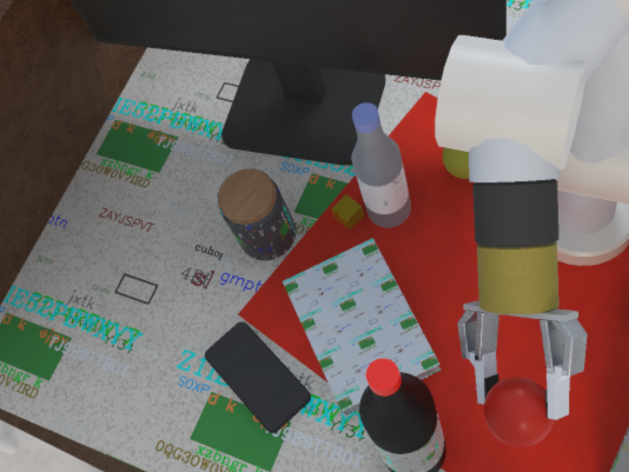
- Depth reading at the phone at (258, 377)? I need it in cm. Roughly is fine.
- approx. 112 cm
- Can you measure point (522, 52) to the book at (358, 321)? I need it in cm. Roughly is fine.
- approx. 47 cm
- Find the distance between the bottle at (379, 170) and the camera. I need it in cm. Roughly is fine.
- approx. 106 cm
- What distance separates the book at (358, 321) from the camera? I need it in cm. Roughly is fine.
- approx. 111 cm
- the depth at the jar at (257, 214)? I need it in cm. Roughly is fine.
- approx. 109 cm
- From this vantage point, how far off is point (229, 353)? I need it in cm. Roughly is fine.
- approx. 115 cm
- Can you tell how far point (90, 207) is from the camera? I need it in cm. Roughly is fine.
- approx. 130 cm
